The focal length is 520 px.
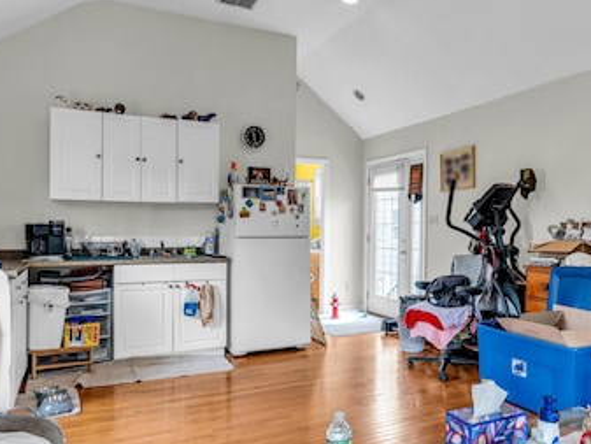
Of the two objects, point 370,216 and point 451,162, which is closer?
point 451,162

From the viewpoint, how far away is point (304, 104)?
654cm

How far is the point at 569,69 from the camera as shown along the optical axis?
12.6ft

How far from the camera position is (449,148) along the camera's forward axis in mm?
5256

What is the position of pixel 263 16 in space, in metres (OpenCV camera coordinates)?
(-0.26, -1.87, 4.90)

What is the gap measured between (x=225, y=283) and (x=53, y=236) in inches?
55.7

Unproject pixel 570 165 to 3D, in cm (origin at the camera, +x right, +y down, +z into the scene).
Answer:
(219, -45, 388)

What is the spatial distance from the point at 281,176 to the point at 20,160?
2212mm

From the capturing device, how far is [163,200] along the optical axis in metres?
4.77

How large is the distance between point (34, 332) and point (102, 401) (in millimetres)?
872

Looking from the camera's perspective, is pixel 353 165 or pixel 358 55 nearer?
pixel 358 55

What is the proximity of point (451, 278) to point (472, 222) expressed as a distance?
501 mm

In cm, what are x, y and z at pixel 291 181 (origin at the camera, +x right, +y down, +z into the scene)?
(-1, -40, 525)

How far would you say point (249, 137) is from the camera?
5172mm

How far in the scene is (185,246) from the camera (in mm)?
5072

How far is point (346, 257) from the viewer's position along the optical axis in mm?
6735

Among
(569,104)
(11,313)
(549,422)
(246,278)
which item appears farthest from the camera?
(246,278)

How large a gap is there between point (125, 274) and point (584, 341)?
11.2ft

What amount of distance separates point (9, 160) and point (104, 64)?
3.67 ft

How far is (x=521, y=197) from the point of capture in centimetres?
433

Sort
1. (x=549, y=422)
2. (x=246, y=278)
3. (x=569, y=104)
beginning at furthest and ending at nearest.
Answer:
1. (x=246, y=278)
2. (x=569, y=104)
3. (x=549, y=422)

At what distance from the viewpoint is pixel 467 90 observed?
4768 millimetres

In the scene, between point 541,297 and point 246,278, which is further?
point 246,278
